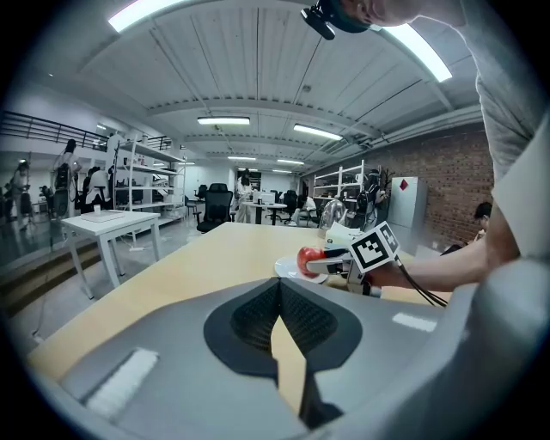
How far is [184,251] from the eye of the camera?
386 mm

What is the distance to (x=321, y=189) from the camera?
4625 mm

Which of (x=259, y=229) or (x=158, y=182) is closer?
(x=259, y=229)

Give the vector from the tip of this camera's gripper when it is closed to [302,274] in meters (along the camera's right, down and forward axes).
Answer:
(0.060, 0.097, 0.212)

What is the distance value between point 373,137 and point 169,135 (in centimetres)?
563.4

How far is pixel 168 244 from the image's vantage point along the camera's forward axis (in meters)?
1.962

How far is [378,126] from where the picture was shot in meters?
2.261

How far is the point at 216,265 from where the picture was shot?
34.6cm

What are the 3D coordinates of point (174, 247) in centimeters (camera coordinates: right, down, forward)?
(-181.0, 53.8, 189.7)

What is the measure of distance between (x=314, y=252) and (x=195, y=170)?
6.001 metres

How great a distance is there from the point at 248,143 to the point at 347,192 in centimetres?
375.3

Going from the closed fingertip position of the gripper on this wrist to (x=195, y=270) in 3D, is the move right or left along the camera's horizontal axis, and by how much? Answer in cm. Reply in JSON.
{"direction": "left", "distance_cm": 22.7}

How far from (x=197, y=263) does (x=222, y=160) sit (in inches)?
216.62

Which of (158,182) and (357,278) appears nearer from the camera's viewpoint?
(357,278)

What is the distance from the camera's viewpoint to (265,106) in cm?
206.2

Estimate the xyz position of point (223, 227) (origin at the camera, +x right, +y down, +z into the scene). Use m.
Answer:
(-0.316, 0.059, 0.735)

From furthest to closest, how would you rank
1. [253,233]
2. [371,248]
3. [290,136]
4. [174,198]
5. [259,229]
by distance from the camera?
[290,136] → [174,198] → [259,229] → [253,233] → [371,248]

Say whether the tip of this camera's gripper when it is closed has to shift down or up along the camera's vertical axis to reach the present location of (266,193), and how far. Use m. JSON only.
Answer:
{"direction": "up", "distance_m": 0.535}

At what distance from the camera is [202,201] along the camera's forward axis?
5.365m

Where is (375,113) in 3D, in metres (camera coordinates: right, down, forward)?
(2.015, -2.154, 1.841)

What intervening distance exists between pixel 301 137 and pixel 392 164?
2694mm

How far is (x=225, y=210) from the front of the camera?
2158 mm

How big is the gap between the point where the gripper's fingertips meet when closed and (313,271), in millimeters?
205

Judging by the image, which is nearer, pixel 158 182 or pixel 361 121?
pixel 361 121

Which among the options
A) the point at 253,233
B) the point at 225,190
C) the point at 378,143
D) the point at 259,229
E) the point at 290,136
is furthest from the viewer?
the point at 290,136

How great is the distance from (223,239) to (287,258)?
0.310m

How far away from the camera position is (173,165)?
3174 millimetres
